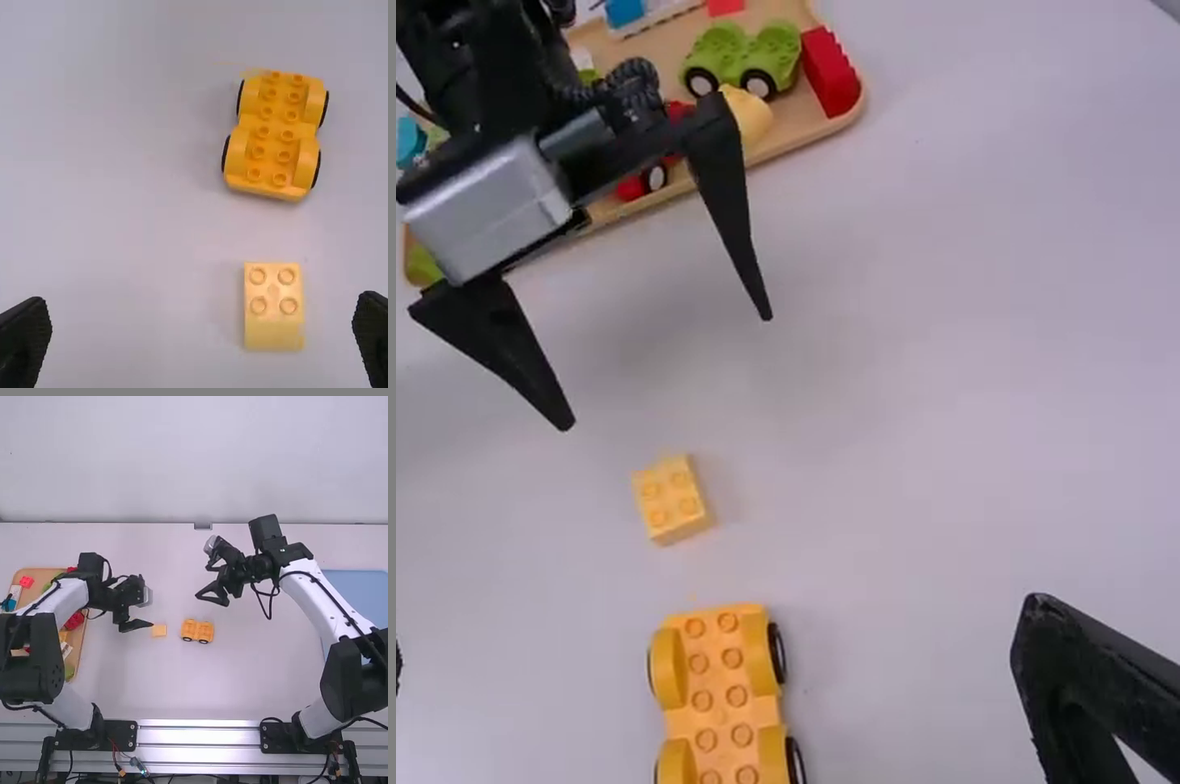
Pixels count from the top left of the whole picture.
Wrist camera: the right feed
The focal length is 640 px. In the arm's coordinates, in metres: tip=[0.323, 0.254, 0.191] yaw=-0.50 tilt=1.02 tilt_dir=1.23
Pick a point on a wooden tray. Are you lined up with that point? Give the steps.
Wooden tray: pixel (818, 134)
Spot straight below the gripper: (835, 735)
Error right in the picture: about 0.035 m, after correcting for the viewing angle (in raw pixels, the point is left of the landing spot)
Error up in the picture: about 0.379 m
Picture right, in the arm's axes = (cos(yaw), sin(yaw)) = (cos(-0.50), sin(-0.50)) = (0.878, -0.479)
Picture up, in the arm's axes = (-sin(yaw), cos(yaw)) = (0.479, 0.878)
Move = error right * picture right + error up * picture up = 0.035 * (0.878, -0.479) + 0.379 * (0.479, 0.878) = (0.212, 0.316) m
Target = tip + move = (0.323, 0.254) + (0.212, 0.316) = (0.535, 0.570) m
Distance to move = sqrt(0.212^2 + 0.316^2) = 0.381 m
Lined up (within 0.02 m)? 0.381 >= 0.02, so no
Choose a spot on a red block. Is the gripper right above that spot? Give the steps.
Red block: pixel (831, 74)
Spot straight below the gripper: (835, 735)
Error right in the picture: about 0.050 m
Error up in the picture: about 0.405 m
Picture right, in the arm's axes = (cos(yaw), sin(yaw)) = (cos(-0.50), sin(-0.50)) = (0.878, -0.479)
Picture up, in the arm's axes = (-sin(yaw), cos(yaw)) = (0.479, 0.878)
Move = error right * picture right + error up * picture up = 0.050 * (0.878, -0.479) + 0.405 * (0.479, 0.878) = (0.238, 0.332) m
Target = tip + move = (0.323, 0.254) + (0.238, 0.332) = (0.561, 0.586) m
Distance to move = sqrt(0.238^2 + 0.332^2) = 0.408 m
Lined up (within 0.02 m)? 0.408 >= 0.02, so no
